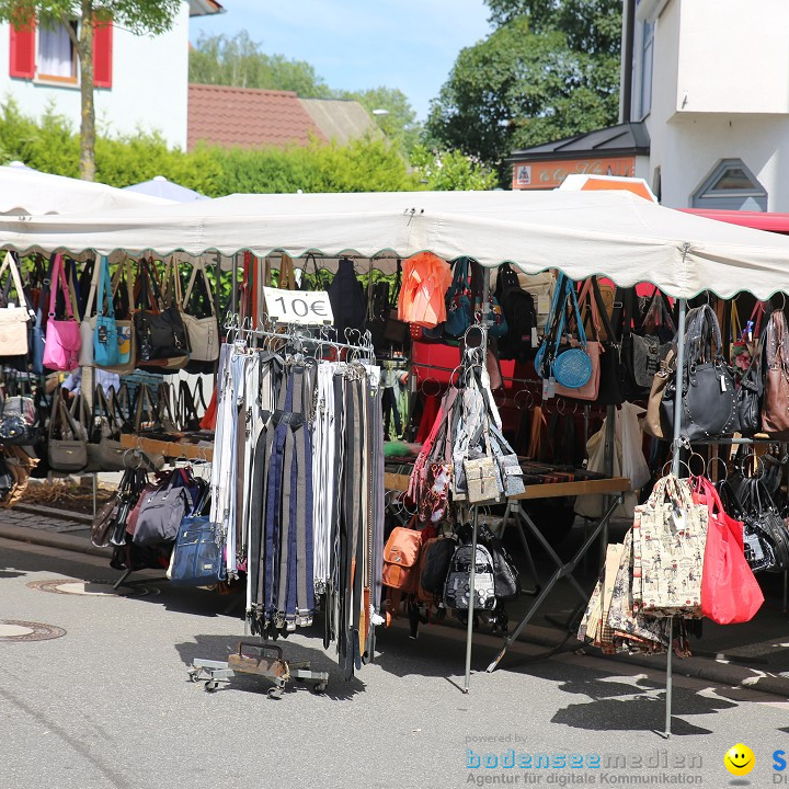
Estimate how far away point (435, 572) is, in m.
7.00
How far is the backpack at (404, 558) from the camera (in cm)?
709.0
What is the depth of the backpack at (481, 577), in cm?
685.9
